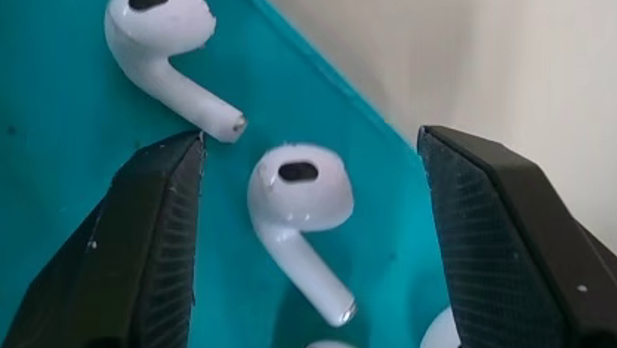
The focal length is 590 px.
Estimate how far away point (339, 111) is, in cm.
11.3
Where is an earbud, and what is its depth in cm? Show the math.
Location: (298, 191)
Edge pixels: (298, 144), (302, 292)
Span in pixels = √((302 − 298)² + (292 − 144)²) = 148 px
Physical span ≈ 2.5 cm
Depth = focal length × physical span / span in pixels = 590 × 2.5 / 148 = 10.0 cm
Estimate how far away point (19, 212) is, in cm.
9.8
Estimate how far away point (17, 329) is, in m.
0.060
